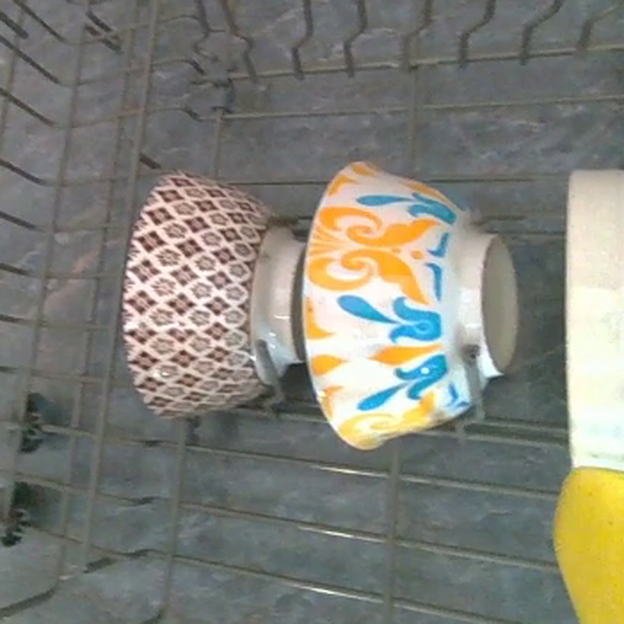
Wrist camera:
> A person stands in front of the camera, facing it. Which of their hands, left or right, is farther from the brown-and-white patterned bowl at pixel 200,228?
Left.
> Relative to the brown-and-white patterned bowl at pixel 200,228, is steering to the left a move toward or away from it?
Toward.
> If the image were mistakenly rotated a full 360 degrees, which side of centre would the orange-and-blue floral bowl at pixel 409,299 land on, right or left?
Right.
